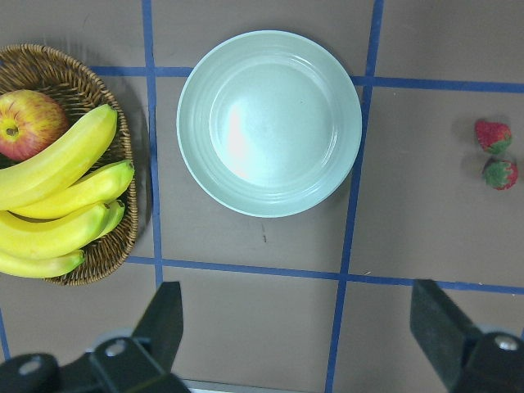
[request] how far till the fingertips are even with the plate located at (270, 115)
Answer in mm. A rough figure will do.
[reply] 281
[request] Say whether the small red strawberry located at (494, 135) is less than 100 millimeters from the pincer tips. Write 1 for yes and 0 for no.
[reply] 0
[request] Work out how much the end effector should move sideways and vertically to point at the plate. Answer in mm. A rough figure will do.
[reply] 16 to the left, 71 up
